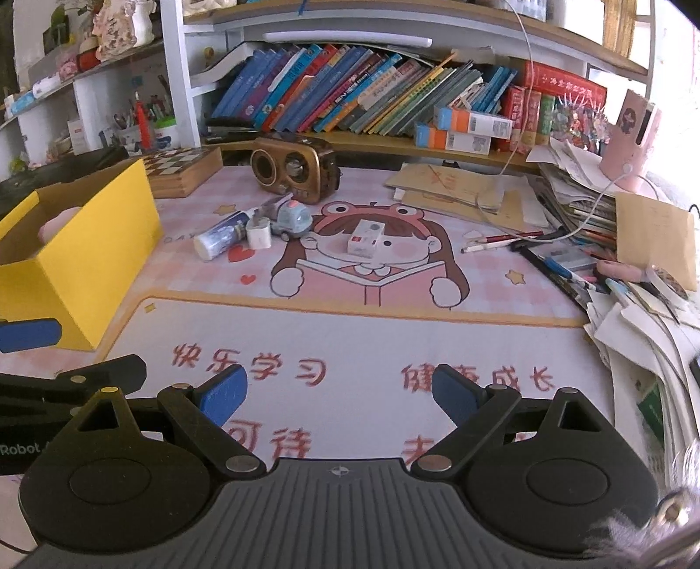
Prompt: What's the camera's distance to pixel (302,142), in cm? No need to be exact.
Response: 40

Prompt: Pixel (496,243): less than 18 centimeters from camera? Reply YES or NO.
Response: NO

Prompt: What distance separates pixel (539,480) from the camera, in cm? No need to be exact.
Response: 4

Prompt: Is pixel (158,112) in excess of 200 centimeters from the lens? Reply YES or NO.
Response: NO

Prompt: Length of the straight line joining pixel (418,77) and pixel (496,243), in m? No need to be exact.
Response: 0.37

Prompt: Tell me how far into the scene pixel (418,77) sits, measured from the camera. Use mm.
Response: 508

